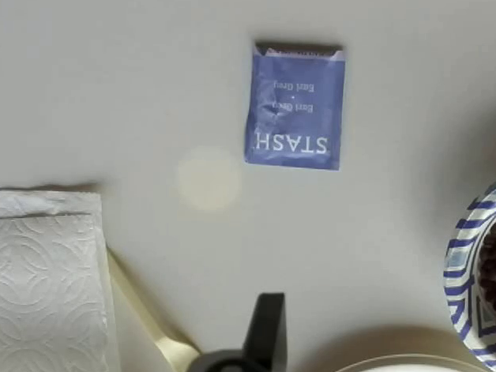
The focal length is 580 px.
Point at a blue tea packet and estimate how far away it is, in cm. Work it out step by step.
Pixel: (296, 107)
Edges: (291, 166), (299, 44)
Size in pixels = √((299 − 291)² + (166 − 44)²) = 122 px
Physical size ≈ 8.0 cm
Depth = focal length × physical size ÷ size in pixels = 580 × 8.0 ÷ 122 = 38.0 cm
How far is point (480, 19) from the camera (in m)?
0.365
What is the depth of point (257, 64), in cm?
38.3
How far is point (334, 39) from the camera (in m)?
0.377
